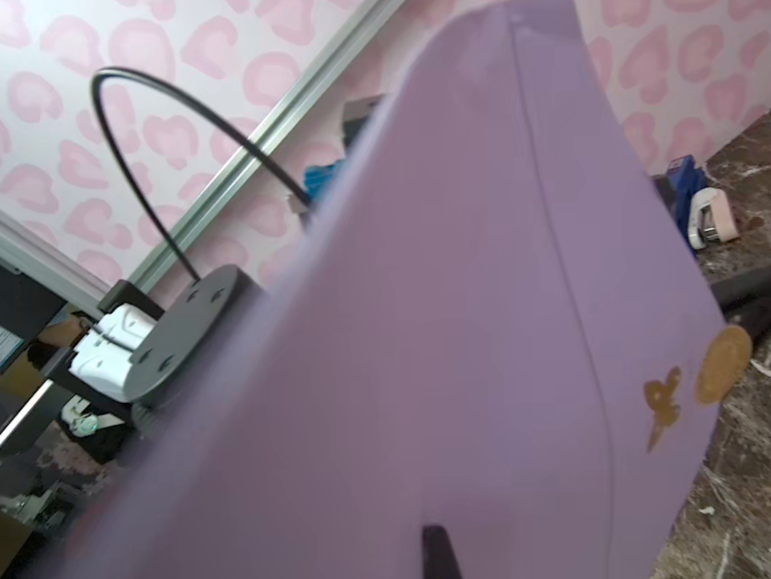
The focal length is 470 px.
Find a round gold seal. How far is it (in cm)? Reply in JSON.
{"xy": [721, 368], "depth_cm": 15.1}
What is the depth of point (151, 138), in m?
0.576
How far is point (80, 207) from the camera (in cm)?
60.7
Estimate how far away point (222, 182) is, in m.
0.571
